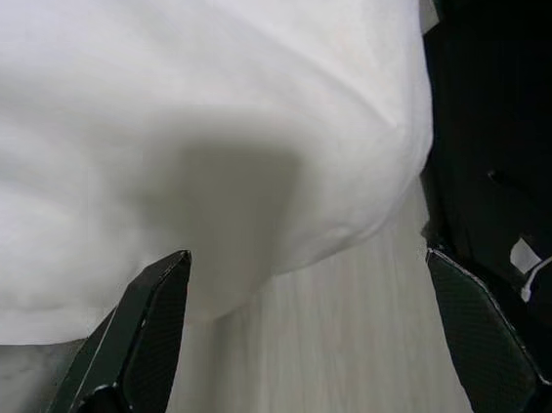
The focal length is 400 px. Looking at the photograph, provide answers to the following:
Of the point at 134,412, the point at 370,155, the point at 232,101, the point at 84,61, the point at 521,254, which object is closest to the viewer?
the point at 134,412

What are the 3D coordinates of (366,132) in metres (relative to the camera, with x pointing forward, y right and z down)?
(0.158, 0.036, -0.030)

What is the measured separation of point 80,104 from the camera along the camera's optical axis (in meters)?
0.104

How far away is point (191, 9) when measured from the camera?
0.396ft

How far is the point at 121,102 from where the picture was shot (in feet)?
0.350

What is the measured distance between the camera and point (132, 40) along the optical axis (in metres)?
0.109

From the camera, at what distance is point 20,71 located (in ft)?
0.319

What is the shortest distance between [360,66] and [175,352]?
12.1 centimetres

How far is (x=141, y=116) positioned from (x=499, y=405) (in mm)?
108

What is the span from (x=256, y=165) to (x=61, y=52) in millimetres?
66

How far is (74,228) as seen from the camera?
0.375ft

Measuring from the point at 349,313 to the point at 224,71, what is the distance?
1.979 ft

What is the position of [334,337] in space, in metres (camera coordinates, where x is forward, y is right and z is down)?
(0.644, 0.096, 0.214)

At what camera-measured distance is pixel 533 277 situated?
0.535 m

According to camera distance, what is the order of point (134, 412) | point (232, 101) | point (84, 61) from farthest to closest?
point (232, 101) → point (84, 61) → point (134, 412)

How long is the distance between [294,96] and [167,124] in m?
0.047

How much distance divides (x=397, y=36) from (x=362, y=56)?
23 millimetres

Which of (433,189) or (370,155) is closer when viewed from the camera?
(370,155)

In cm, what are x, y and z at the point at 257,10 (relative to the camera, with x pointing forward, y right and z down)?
(13.4, -0.6, -6.6)

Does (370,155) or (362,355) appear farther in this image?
(362,355)

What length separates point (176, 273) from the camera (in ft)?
0.320

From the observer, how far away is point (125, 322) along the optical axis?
0.250ft

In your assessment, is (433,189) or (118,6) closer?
(118,6)
